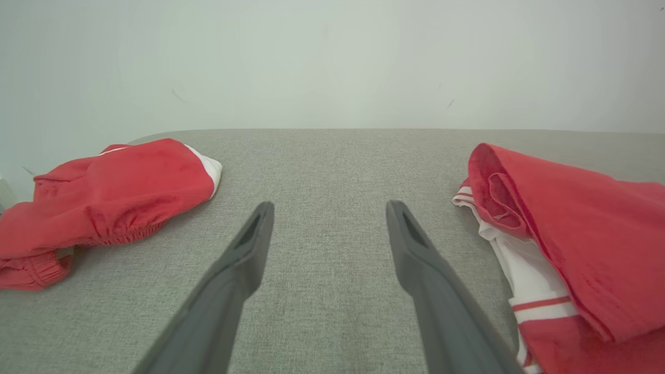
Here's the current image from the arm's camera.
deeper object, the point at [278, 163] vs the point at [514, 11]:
the point at [514, 11]
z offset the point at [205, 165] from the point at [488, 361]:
9.2 in
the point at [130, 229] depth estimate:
8.2 in
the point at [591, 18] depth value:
20.7 in
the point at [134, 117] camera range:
23.8 in
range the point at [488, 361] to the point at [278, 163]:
12.1 in
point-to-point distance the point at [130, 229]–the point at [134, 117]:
20.5 in
